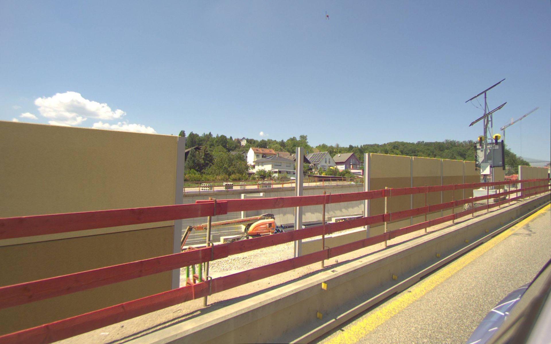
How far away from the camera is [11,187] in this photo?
232 inches

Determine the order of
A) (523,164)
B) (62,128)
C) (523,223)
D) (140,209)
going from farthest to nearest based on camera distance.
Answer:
1. (523,164)
2. (523,223)
3. (140,209)
4. (62,128)

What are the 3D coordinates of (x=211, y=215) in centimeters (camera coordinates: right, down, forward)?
(-676, 508, 3207)

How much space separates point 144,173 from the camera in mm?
7590

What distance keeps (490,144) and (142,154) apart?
713 inches

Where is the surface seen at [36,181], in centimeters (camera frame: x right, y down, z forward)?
(-508, 26, 616)

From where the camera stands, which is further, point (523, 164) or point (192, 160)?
point (192, 160)

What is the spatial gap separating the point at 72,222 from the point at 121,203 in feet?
3.54

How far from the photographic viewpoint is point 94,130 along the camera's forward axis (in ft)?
22.6

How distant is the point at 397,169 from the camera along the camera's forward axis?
16.5 metres

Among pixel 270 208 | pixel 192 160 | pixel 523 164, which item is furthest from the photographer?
pixel 192 160

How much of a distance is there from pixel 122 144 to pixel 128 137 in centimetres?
23

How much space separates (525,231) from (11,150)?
12050mm

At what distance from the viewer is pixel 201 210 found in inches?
1237

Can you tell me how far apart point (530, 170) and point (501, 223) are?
49.3 m

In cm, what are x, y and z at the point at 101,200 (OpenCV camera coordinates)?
(-414, 74, 694)

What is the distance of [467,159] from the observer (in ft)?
80.2

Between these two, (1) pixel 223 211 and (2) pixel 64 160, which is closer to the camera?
(2) pixel 64 160

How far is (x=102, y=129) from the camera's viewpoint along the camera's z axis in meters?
6.98

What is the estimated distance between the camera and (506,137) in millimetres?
15642

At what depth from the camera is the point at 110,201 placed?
7.07 meters

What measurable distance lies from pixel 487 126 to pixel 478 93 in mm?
1951
